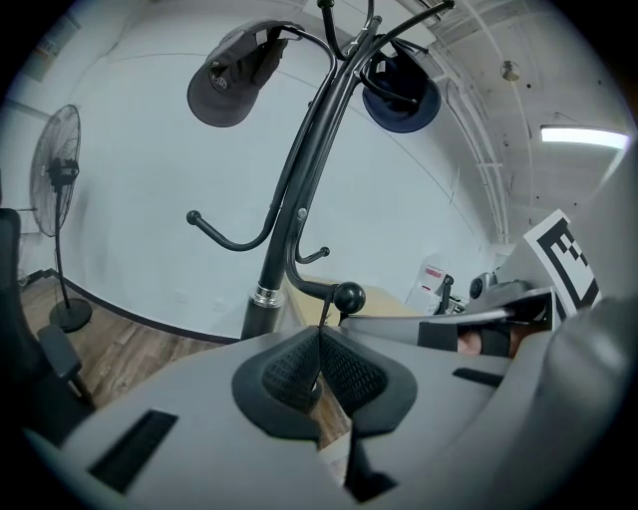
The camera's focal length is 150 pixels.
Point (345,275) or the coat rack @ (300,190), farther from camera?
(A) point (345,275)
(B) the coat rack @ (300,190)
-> (A)
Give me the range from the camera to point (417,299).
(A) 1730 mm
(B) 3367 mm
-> (A)
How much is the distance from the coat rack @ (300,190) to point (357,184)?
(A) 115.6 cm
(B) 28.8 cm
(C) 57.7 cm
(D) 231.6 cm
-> (A)
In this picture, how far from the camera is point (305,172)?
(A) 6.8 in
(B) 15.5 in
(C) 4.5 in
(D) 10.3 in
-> (A)
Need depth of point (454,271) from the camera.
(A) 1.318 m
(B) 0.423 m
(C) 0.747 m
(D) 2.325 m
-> (D)
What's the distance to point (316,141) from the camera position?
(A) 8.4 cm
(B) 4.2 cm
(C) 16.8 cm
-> (C)
